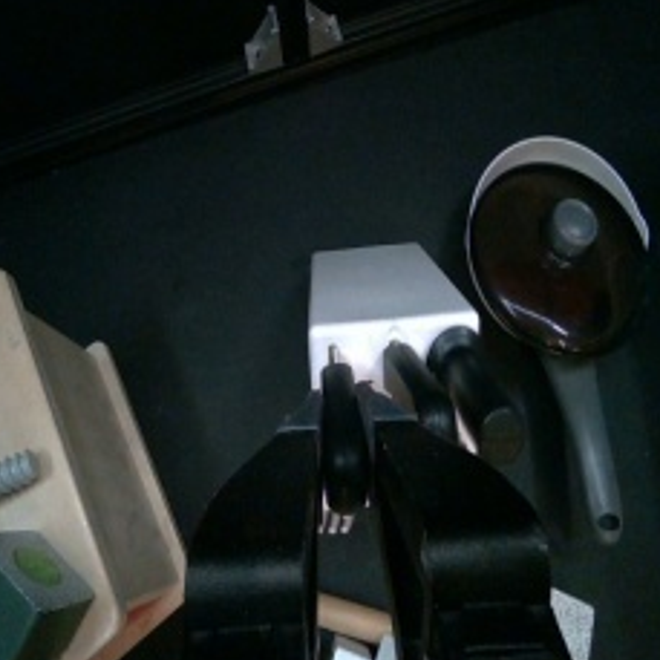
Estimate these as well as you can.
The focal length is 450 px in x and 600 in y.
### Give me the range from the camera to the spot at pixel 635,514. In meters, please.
0.304

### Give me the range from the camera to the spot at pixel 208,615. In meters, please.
0.068

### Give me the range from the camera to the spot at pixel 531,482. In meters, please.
0.317

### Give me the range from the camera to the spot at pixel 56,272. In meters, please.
0.315

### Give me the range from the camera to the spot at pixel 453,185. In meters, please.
0.330

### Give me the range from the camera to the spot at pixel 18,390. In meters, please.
0.194

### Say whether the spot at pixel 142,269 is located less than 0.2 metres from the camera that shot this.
No

